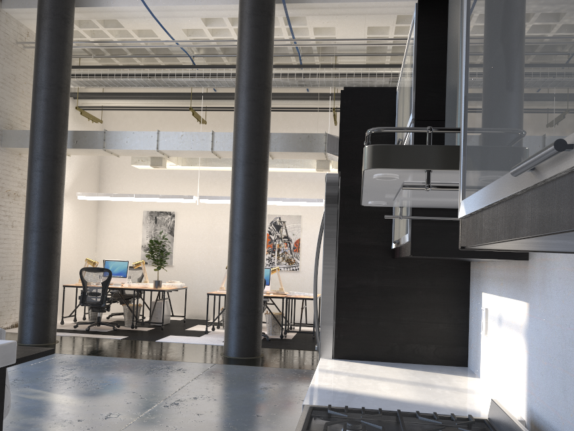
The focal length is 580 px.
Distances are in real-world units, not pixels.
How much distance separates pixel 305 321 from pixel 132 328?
3725 millimetres

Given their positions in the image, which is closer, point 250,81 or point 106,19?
point 250,81

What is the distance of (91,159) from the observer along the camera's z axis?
1270 cm

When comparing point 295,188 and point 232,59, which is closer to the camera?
point 232,59

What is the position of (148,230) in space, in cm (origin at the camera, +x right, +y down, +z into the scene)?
(-305, 34, 1283)

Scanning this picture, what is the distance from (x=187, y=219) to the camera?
1280cm

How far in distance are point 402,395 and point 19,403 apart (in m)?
4.20

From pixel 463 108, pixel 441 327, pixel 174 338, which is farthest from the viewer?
pixel 174 338

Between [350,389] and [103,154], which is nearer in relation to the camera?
[350,389]

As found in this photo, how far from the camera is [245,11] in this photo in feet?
27.2

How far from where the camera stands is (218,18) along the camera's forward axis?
32.4ft

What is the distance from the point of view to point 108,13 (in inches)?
374

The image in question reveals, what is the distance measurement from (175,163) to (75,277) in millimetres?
3377

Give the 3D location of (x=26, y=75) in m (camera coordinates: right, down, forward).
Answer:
(-4.53, -2.43, 10.19)

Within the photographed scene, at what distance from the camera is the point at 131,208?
42.6 ft

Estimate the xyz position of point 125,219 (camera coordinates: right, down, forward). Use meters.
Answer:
(-3.61, 0.10, 12.97)

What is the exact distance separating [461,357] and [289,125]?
10392 mm

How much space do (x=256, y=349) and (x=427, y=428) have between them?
645cm

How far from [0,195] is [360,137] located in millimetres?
8386

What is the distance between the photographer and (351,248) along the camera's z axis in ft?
9.06

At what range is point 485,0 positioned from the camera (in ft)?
2.64

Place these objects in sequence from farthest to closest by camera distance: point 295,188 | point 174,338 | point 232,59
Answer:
point 295,188
point 232,59
point 174,338

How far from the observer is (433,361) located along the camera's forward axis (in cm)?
267
